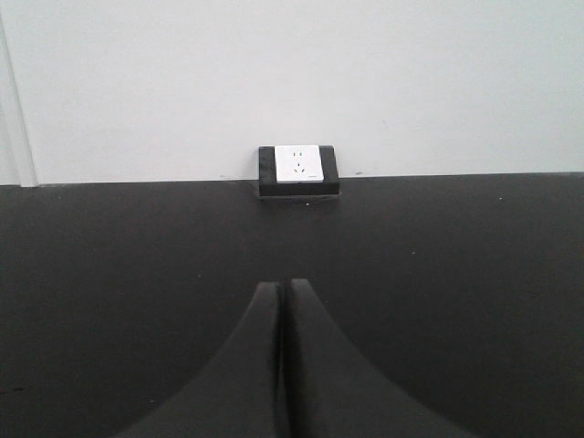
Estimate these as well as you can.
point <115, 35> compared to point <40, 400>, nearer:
point <40, 400>
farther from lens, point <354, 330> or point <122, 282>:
point <122, 282>
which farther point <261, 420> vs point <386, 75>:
point <386, 75>
